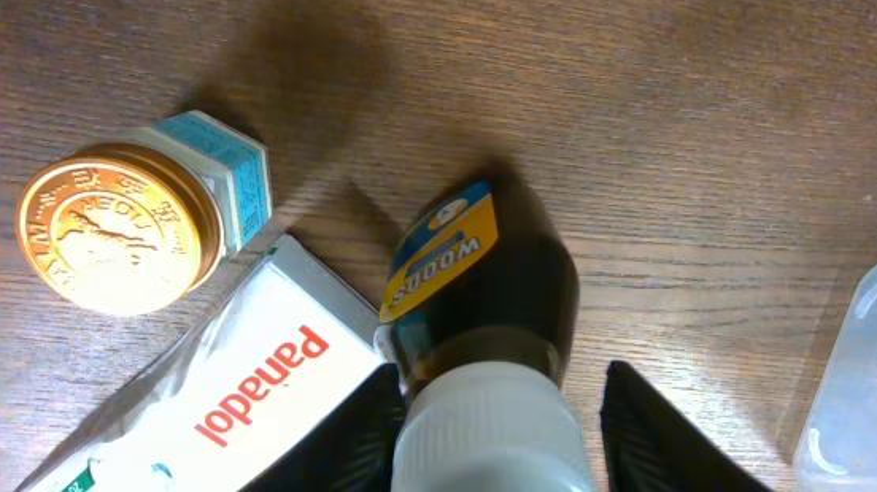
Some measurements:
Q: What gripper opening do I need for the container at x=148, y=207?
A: I'd say 1.5 in.
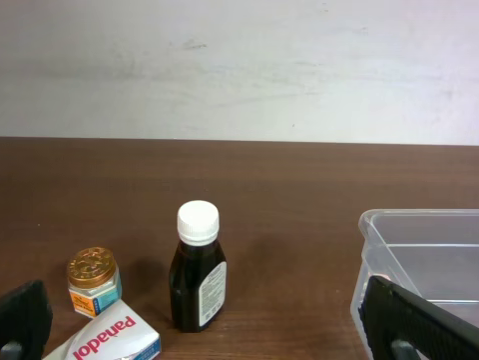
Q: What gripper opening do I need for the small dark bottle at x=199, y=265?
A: I'd say 1.7 in.
